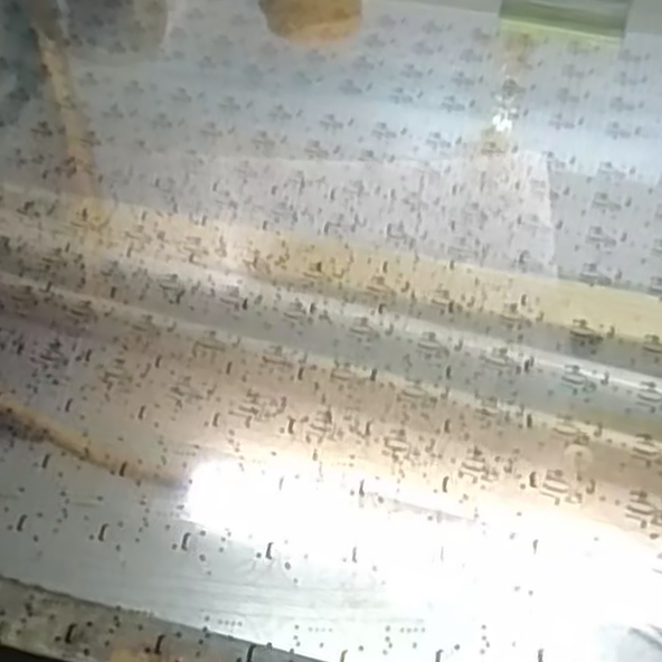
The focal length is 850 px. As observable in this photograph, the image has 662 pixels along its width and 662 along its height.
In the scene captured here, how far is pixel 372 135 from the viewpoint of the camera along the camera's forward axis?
0.519 metres

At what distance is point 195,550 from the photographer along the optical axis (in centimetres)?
33.1

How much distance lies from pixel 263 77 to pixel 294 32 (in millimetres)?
65

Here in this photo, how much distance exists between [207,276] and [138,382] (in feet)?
0.242

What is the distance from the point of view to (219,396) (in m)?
0.383

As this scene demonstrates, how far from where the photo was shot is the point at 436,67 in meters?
0.574

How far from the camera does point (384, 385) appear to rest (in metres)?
0.384

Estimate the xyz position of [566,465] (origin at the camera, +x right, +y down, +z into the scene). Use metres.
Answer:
(0.098, 0.056, 0.358)

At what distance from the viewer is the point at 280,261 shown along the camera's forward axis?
0.442 meters

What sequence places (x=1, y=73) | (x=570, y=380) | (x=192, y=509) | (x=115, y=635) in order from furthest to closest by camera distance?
(x=1, y=73) → (x=570, y=380) → (x=192, y=509) → (x=115, y=635)

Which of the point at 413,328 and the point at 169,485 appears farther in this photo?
the point at 413,328

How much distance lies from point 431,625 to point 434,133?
315 millimetres

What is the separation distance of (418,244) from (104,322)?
0.538 feet

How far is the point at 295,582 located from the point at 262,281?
0.166m

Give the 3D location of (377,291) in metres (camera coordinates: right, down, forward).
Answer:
(0.023, -0.020, 0.425)

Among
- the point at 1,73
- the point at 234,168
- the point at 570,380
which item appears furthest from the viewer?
the point at 1,73

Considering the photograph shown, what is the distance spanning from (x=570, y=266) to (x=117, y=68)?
0.329 meters

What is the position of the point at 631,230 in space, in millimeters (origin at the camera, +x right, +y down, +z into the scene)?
(160, -53, 461)

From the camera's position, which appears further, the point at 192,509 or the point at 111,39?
the point at 111,39

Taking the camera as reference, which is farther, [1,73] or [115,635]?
[1,73]

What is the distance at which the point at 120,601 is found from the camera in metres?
0.318

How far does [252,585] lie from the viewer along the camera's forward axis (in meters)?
0.320

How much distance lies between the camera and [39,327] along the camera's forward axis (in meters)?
0.412
